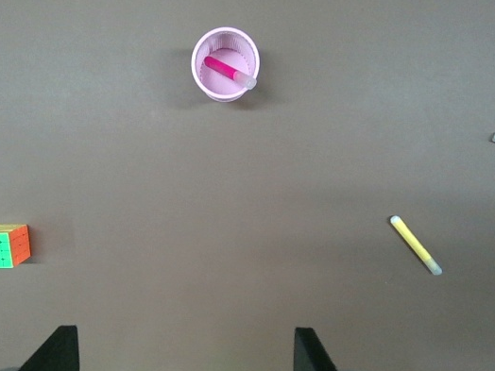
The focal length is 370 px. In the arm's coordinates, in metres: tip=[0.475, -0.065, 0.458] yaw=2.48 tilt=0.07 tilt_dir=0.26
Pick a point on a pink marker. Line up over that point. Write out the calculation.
Pink marker: at (243, 79)
Going straight down, the gripper lands at: (215, 208)
Error right in the image ≈ 0.043 m
Error up in the image ≈ 0.186 m
Image right, in the arm's axes = (cos(yaw), sin(yaw)) = (cos(2.48), sin(2.48)) = (-0.789, 0.614)
Image up, in the arm's axes = (-sin(yaw), cos(yaw)) = (-0.614, -0.789)
Move = error right × image right + error up × image up = 0.043 × (-0.789, 0.614) + 0.186 × (-0.614, -0.789) = (-0.148, -0.120) m
Target = tip + move = (0.475, -0.065) + (-0.148, -0.120) = (0.327, -0.185) m
Length of the move = √((-0.148)² + (-0.120)²) = 0.191 m
Lined up already (within 0.02 m)? 0.191 ≥ 0.02, so no
